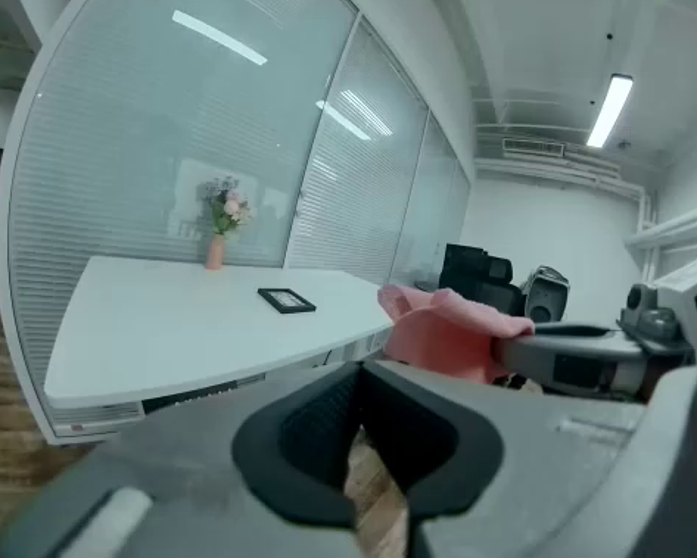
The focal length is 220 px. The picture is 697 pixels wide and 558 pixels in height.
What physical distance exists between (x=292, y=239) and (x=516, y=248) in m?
3.658

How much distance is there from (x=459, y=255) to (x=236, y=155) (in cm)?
167.9

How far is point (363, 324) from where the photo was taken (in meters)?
0.651

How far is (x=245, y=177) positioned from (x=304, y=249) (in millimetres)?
467

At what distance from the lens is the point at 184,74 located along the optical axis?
1.492ft

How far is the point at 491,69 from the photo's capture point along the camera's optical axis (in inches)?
69.83

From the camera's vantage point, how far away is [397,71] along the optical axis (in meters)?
1.176

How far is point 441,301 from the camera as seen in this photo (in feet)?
0.459

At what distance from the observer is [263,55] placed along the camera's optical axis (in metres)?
0.598

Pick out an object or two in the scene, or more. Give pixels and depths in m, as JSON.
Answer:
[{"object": "pink cloth", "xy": [444, 330], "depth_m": 0.152}]

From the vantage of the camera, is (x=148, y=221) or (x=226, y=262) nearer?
(x=148, y=221)

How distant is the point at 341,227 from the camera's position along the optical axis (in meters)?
1.280

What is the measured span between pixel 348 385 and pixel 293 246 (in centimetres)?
103.1

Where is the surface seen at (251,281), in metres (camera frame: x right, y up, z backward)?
(-0.334, -0.016, -0.734)

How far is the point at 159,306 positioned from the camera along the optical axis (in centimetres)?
39.4

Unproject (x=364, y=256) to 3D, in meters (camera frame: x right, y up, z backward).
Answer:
(0.114, 0.154, -1.551)

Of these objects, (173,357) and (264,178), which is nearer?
(173,357)
